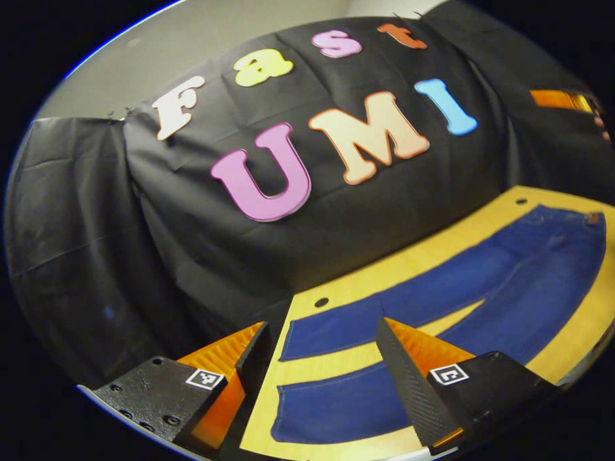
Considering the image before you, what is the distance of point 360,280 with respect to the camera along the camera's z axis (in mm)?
728

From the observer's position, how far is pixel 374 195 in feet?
2.210

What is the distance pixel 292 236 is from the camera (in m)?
0.730

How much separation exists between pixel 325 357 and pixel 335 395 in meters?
0.140

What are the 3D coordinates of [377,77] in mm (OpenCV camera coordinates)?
(230, -605, 537)

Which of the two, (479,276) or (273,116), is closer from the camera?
(479,276)

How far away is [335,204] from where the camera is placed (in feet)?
2.252

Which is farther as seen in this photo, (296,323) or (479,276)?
(296,323)

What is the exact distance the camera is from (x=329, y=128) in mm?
608

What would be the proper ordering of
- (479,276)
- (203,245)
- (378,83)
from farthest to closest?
1. (203,245)
2. (378,83)
3. (479,276)

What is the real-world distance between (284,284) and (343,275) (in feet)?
0.779

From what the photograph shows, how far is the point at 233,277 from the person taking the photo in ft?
2.622

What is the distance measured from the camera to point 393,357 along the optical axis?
0.088 meters

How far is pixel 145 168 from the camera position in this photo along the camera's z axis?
2.193 feet

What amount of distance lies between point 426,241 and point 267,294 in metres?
0.669

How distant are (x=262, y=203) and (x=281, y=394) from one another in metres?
0.622

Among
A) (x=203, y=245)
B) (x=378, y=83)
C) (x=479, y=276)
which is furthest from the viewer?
(x=203, y=245)

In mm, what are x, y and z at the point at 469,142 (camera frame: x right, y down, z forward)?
(567, -363, 545)

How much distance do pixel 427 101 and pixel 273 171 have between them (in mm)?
596

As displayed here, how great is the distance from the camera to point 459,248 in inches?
22.12

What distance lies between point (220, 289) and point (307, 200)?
0.545 m

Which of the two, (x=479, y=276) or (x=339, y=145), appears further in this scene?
(x=339, y=145)

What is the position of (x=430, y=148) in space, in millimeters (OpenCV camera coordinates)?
(403, -313, 582)
